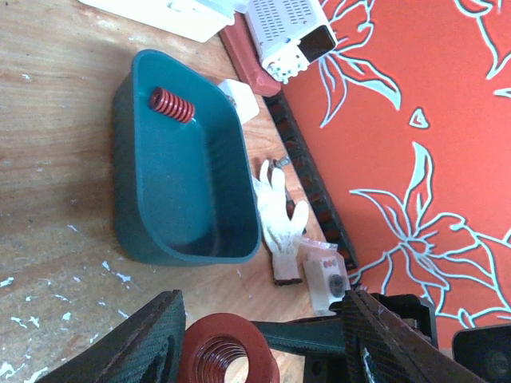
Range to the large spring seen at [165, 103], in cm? 39.0 centimetres
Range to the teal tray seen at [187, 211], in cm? 38.3 centimetres
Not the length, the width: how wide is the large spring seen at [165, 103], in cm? 2.6 centimetres
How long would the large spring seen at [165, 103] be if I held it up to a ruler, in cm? 5.9 centimetres
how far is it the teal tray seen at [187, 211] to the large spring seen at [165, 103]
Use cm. 13.8 centimetres
